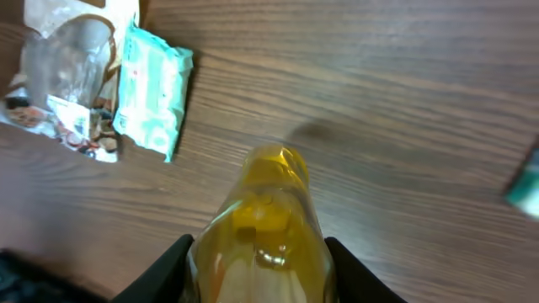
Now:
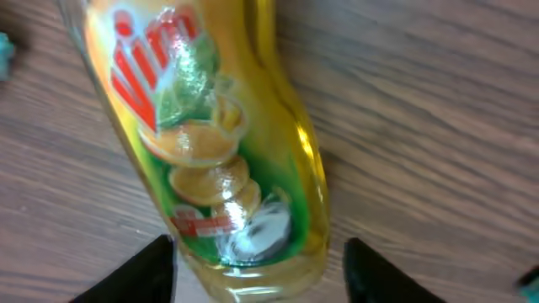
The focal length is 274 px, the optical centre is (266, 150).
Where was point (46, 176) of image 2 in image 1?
[205, 148]
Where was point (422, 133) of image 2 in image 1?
[388, 93]
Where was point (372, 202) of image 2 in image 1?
[372, 140]
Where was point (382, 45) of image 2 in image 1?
[352, 54]
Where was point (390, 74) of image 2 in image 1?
[360, 66]
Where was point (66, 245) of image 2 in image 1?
[211, 189]
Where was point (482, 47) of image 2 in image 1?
[405, 42]
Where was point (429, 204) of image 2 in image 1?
[409, 137]
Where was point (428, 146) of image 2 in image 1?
[395, 100]
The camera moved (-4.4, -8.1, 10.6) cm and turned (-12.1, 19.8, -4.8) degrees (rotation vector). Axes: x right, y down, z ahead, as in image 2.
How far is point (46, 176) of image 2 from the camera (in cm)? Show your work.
In image 1: (205, 148)
Lens distortion: small
Corrected for the turn = (205, 148) rotated by (12.1, -19.8, 4.8) degrees = (92, 73)
Shift in y = 73 - 176 = -103 px
Pixels from centre = 73 - 150 = -77 px
Depth = (focal length * move down - pixels from centre * move ahead) / shift = (274 * (-8.1) - (-77) * 10.6) / (-103) = (-2219.4 - (-816.2)) / (-103) = -1403.2 / (-103) = 13.6 cm
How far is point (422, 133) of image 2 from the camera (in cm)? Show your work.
In image 1: (388, 93)
Lens distortion: small
Corrected for the turn = (388, 93) rotated by (12.1, -19.8, 4.8) degrees = (296, 43)
Shift in x = 296 - 422 = -126 px
Pixels from centre = 296 - 266 = 30 px
Depth = (focal length * move right - pixels from centre * move ahead) / shift = (274 * (-4.4) - 30 * 10.6) / (-126) = (-1205.6 - 318) / (-126) = -1523.6 / (-126) = 12.1 cm
